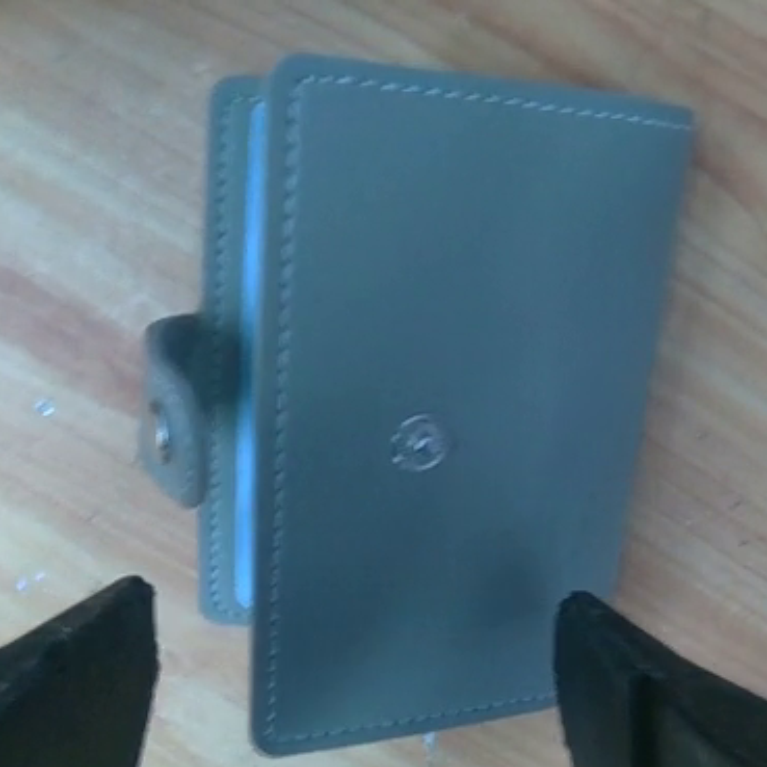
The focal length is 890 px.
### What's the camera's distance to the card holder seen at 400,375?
~5.1in

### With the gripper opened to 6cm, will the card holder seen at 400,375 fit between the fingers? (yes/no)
no

